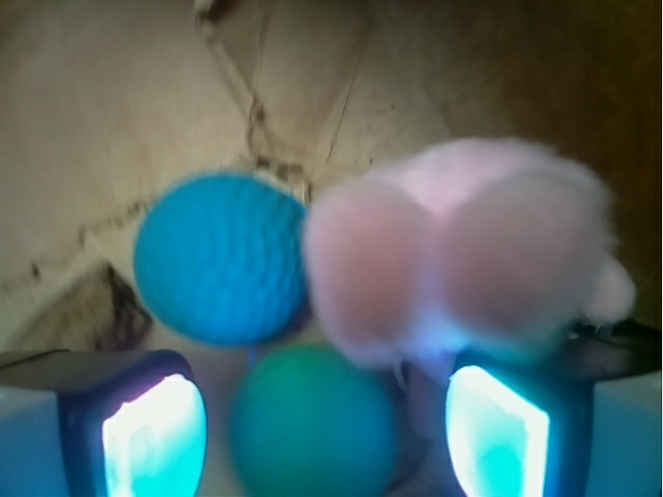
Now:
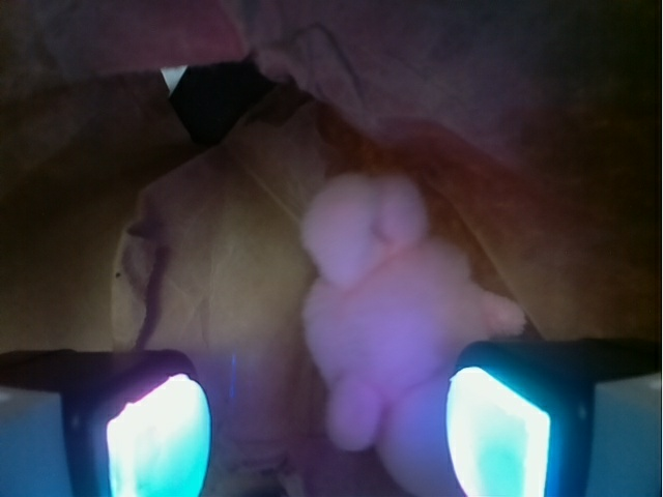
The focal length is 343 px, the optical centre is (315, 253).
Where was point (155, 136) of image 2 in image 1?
out of view
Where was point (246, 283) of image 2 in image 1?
[302, 23]
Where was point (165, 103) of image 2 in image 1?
out of view
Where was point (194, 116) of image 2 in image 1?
out of view
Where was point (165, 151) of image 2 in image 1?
out of view
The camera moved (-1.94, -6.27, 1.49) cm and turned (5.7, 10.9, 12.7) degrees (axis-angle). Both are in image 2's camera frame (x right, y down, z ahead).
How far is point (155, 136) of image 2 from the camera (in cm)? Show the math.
Same point in image 1: out of view, so can't triangulate
Depth: about 8.8 cm
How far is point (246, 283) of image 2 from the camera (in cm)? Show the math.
Same point in image 1: (302, 23)
Lens distortion: too large to triangulate
Depth: about 8.8 cm
